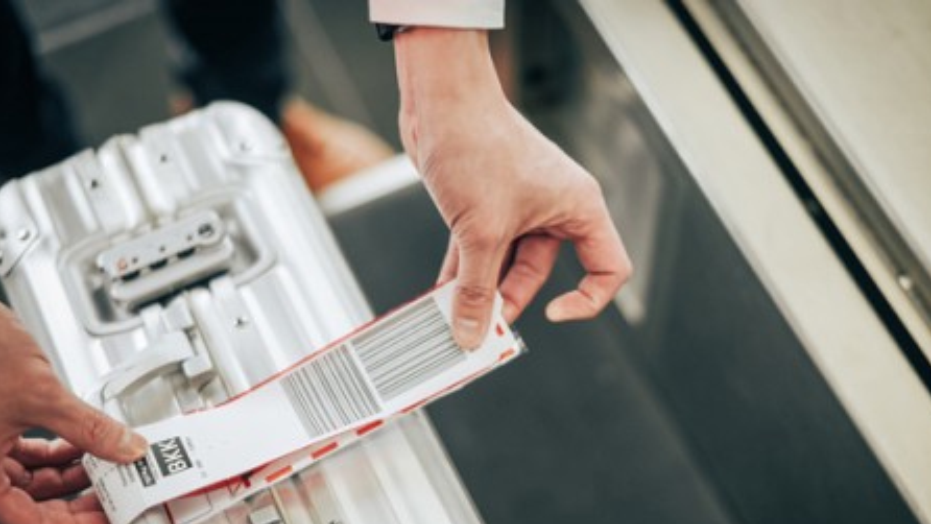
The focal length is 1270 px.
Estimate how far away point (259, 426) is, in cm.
66.4
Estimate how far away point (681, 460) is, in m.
0.933
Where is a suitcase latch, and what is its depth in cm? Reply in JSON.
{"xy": [165, 259], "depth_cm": 74.6}
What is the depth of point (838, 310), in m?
0.688
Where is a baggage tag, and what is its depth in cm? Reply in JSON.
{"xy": [299, 416], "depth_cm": 66.8}
